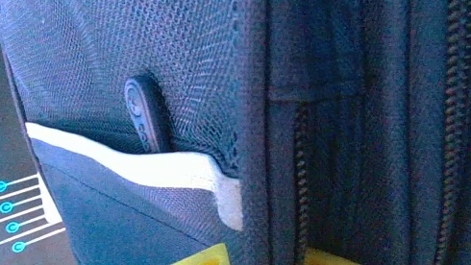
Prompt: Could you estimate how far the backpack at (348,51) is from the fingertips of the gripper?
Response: roughly 5 cm

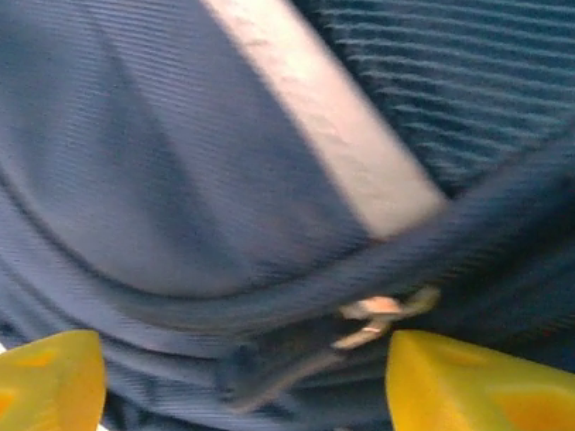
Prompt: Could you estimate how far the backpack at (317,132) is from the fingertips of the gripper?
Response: roughly 4 cm

